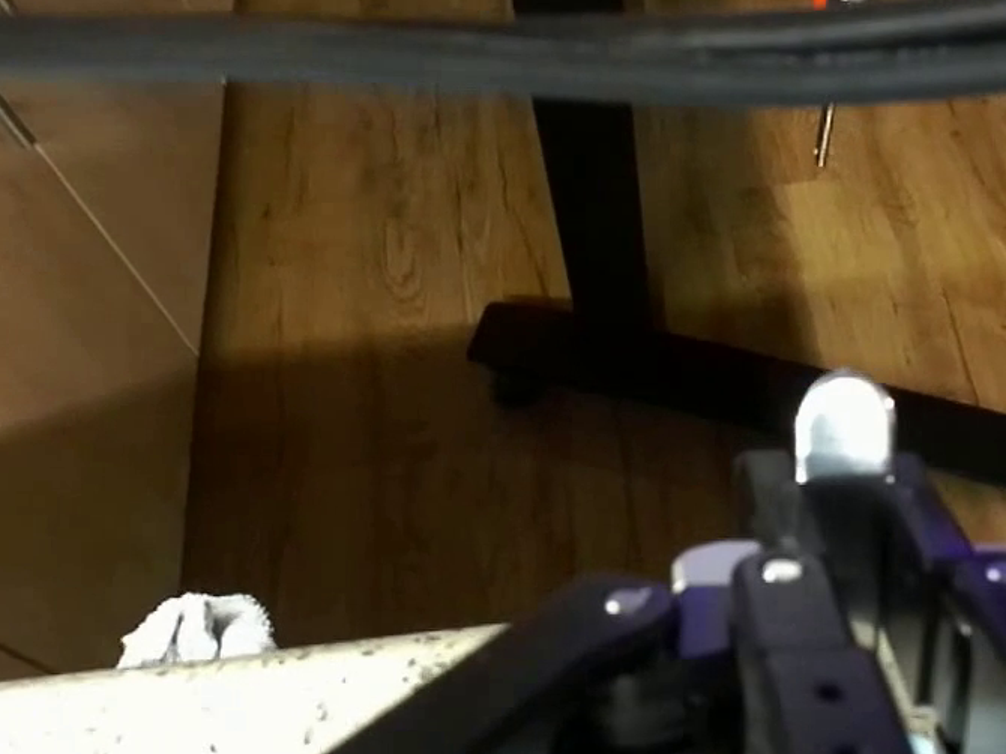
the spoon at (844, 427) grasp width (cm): 1.5
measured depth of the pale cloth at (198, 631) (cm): 34.6
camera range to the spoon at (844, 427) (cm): 16.3
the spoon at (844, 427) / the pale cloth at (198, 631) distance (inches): 10.1
